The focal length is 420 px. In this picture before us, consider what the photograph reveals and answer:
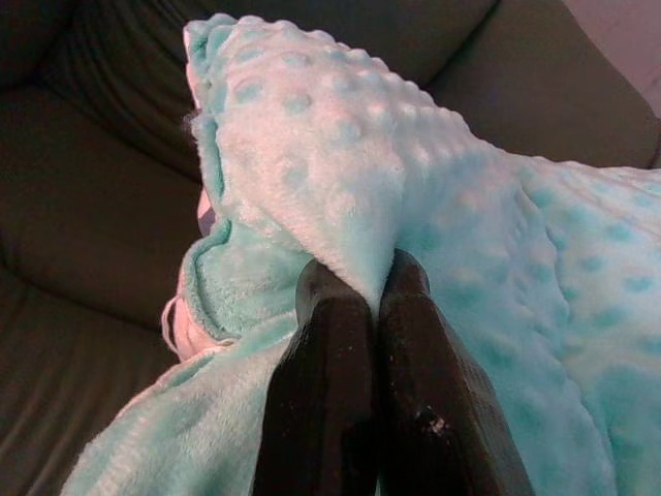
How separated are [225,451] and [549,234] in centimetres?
15.3

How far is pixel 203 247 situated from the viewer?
121 mm

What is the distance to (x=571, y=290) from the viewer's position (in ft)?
0.516

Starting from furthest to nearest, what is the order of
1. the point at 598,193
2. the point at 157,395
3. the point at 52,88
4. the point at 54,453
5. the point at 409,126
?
the point at 52,88 → the point at 54,453 → the point at 598,193 → the point at 409,126 → the point at 157,395

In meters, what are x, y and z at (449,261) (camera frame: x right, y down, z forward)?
(0.033, 0.003, 0.119)

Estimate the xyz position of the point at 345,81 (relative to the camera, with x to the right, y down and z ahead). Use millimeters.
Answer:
(3, -51, 126)

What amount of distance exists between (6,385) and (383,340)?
0.422 meters

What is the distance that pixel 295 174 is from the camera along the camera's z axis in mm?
101

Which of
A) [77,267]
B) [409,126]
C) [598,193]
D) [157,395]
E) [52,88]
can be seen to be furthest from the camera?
[52,88]

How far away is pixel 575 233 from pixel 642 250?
0.024 metres

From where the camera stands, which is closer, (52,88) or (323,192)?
(323,192)

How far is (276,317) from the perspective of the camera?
0.356ft

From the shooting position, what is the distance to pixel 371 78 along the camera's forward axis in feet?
0.452

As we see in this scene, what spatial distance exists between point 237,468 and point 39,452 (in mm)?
381

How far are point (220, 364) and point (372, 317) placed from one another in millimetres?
44

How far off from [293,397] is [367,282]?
0.028 m

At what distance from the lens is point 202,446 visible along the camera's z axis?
0.257 feet

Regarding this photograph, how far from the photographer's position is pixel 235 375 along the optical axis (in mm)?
92

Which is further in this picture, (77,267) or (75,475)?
(77,267)

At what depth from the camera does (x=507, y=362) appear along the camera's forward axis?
4.36 inches

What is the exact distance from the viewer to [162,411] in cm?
8.2

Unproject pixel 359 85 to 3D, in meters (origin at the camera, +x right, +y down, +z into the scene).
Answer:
(0.008, -0.051, 0.130)
